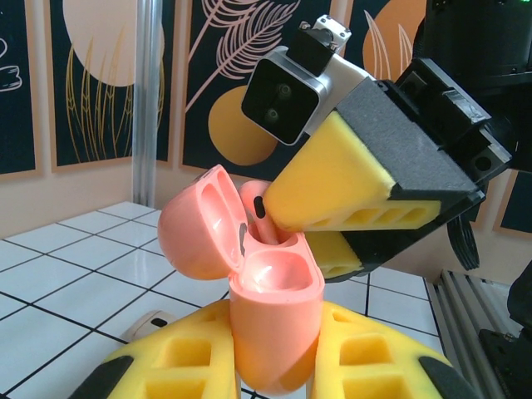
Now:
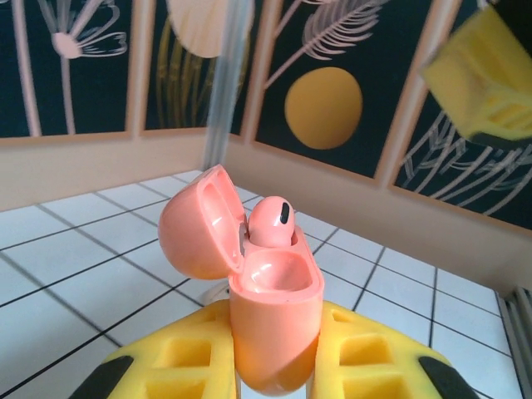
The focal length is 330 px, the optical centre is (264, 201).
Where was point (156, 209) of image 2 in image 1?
[81, 246]
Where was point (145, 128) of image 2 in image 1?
[58, 164]
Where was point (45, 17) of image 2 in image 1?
out of view
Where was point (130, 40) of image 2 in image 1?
[29, 73]
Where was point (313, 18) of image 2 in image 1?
[223, 40]
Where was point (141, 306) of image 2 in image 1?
[54, 356]
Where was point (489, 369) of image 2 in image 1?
hidden
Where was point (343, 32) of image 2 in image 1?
[253, 52]
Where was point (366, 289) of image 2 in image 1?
hidden
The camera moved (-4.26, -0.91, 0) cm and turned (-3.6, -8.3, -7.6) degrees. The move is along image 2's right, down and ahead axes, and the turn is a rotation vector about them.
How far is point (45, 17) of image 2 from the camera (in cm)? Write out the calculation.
In image 1: out of view, so can't triangulate
Depth by eye ≈ 45.1 cm
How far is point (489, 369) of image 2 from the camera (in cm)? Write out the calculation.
In image 1: hidden, so can't triangulate
Depth by eye ≈ 39.4 cm
